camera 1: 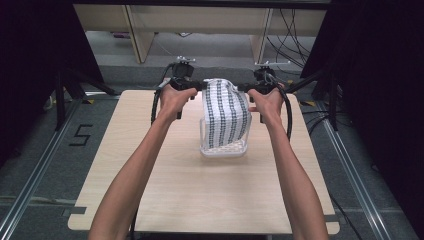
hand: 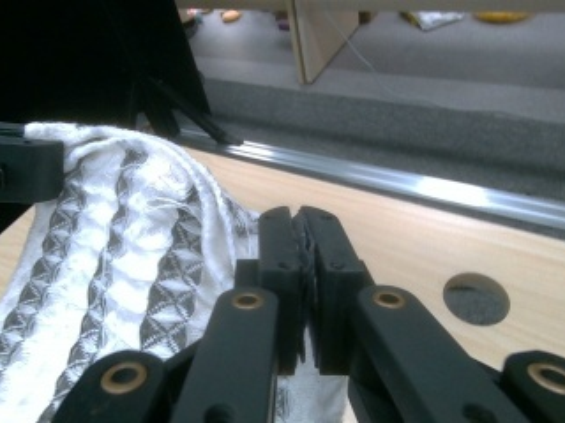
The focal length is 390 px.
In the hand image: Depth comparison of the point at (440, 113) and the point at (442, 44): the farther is the point at (442, 44).
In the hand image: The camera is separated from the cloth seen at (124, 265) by 0.13 m.
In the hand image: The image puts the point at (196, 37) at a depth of 2.24 m.
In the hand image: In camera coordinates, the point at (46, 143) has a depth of 0.13 m.
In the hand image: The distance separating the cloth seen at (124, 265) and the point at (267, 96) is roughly 1.64 m.
